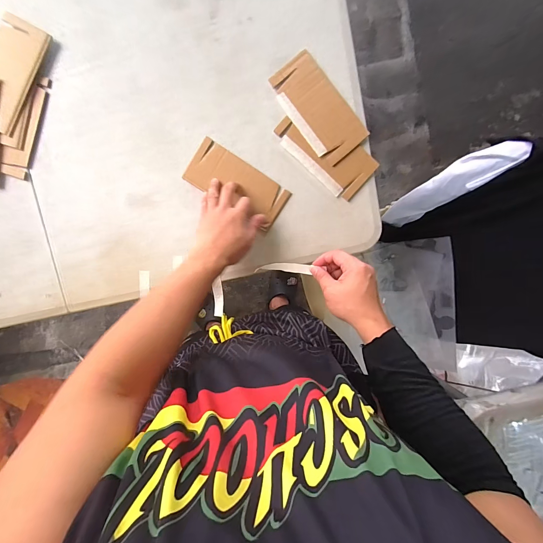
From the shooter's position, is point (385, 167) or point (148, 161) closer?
point (148, 161)

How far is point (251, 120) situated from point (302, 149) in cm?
10.3

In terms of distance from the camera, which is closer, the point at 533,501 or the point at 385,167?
the point at 533,501

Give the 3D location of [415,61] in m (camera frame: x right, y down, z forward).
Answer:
(0.617, -0.910, 1.372)

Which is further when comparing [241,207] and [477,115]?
[477,115]

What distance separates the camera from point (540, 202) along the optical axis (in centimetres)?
69.5

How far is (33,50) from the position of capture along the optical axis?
479 millimetres

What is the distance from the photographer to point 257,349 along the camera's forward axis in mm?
374

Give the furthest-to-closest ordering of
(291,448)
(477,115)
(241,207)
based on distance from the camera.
(477,115)
(241,207)
(291,448)

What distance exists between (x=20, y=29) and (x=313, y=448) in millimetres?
753

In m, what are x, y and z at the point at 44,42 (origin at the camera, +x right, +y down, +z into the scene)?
(-0.389, -0.389, 0.484)

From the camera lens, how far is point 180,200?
20.63 inches

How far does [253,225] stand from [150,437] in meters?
0.340

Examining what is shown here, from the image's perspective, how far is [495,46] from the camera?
4.689ft

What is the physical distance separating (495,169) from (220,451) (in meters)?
0.741

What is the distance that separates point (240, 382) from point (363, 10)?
1.732 metres

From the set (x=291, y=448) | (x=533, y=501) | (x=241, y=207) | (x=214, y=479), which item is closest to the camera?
(x=214, y=479)

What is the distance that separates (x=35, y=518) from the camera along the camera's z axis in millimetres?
162

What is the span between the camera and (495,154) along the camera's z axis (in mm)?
635

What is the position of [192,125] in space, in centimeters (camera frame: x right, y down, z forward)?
(-14.5, -25.9, 52.4)

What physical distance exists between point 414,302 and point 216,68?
79.4 cm

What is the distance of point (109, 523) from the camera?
0.484 ft

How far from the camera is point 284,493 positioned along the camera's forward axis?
187 millimetres
